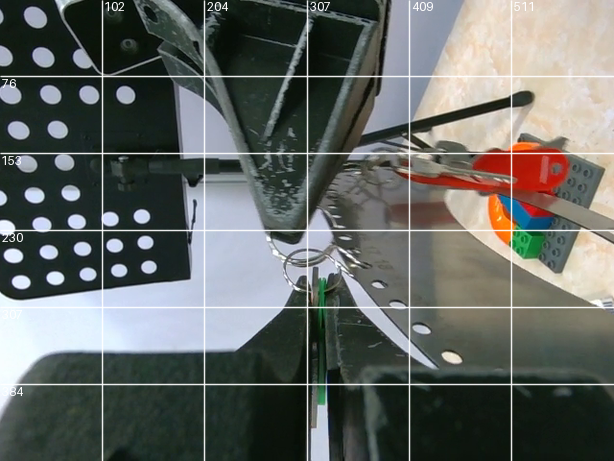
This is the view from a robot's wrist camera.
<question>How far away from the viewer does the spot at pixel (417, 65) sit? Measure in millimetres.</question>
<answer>Approximately 769 mm.</answer>
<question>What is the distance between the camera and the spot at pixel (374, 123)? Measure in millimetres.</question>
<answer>Close to 895 mm.</answer>
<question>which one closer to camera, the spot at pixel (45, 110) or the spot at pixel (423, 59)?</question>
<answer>The spot at pixel (45, 110) is nearer the lens.</answer>
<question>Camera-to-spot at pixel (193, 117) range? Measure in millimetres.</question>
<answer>The camera is 798 mm from the spot at pixel (193, 117).</answer>
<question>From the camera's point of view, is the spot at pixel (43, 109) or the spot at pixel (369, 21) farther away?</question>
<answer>It would be the spot at pixel (43, 109).</answer>
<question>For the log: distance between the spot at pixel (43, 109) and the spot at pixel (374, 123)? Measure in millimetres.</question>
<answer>Straight line: 608 mm.</answer>
